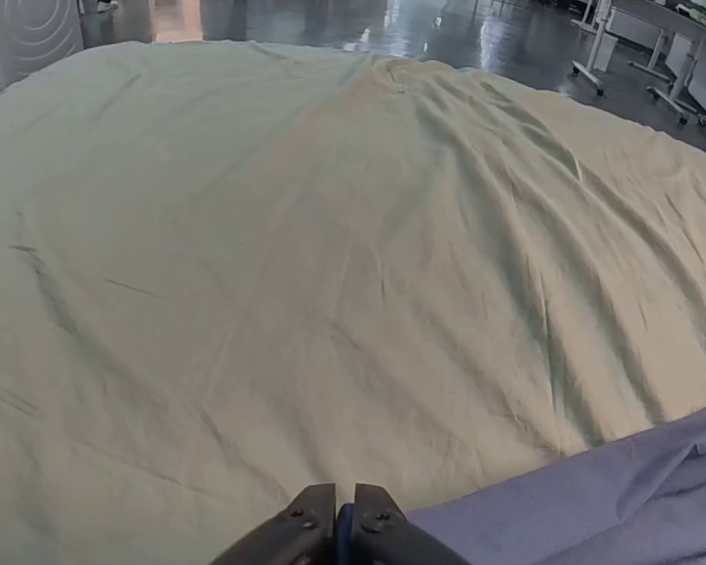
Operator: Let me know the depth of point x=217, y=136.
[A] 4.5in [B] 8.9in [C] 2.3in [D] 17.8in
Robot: D
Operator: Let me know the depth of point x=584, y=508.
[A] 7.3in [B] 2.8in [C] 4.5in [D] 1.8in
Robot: A
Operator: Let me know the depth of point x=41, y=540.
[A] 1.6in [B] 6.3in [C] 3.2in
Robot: B
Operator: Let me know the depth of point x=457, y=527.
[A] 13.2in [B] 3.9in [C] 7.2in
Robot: C
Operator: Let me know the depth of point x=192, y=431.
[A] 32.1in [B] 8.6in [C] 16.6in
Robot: B
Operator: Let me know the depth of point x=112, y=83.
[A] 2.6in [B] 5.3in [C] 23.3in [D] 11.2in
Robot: C
